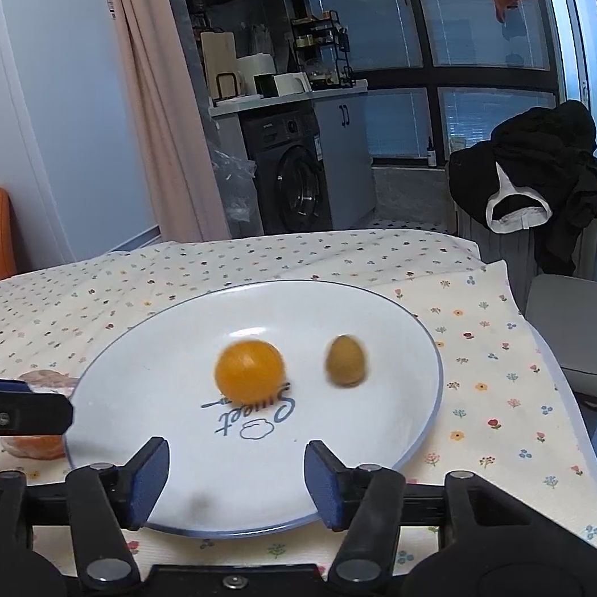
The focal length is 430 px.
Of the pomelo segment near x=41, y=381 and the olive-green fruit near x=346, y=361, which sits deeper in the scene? the pomelo segment
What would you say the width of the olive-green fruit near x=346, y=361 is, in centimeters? 2.4 cm
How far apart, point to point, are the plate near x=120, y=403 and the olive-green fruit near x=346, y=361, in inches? 5.4 in
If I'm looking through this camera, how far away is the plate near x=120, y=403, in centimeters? 25.4 cm
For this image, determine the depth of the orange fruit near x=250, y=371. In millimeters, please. 232 mm
